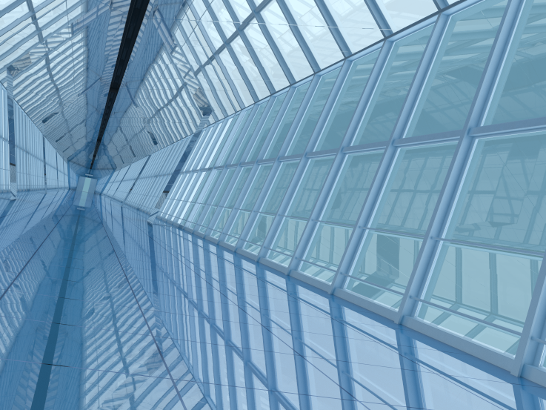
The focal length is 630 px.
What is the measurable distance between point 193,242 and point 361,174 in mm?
17802

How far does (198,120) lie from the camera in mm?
27005

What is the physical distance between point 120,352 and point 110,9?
7.33 m

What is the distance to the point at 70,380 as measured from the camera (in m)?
3.14

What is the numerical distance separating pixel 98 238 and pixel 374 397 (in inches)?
339

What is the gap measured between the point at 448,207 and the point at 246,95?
41.0 feet

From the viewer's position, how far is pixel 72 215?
18386 millimetres

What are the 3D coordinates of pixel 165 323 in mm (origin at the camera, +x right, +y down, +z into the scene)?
(-772, 804, 4922)

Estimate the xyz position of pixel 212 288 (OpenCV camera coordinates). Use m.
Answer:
(-0.67, 0.87, 7.48)

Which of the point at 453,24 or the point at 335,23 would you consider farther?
the point at 453,24

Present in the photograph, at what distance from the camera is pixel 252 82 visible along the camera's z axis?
16.8m

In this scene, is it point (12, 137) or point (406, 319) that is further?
point (12, 137)

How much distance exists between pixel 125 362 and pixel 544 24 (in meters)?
48.0

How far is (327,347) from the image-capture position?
5201 mm

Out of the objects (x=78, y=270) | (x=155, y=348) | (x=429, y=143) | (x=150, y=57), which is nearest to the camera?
(x=155, y=348)

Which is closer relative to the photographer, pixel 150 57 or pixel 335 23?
pixel 335 23

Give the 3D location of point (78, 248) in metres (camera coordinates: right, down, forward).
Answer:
(-2.70, 0.57, 9.19)

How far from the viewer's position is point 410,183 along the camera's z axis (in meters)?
35.4

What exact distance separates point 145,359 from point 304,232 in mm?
7667

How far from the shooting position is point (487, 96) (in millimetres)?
7753

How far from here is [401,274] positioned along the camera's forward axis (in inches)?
1371

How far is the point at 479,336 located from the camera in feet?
131

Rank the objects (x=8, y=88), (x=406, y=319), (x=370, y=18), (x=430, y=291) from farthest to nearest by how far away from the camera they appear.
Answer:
(x=430, y=291)
(x=8, y=88)
(x=370, y=18)
(x=406, y=319)
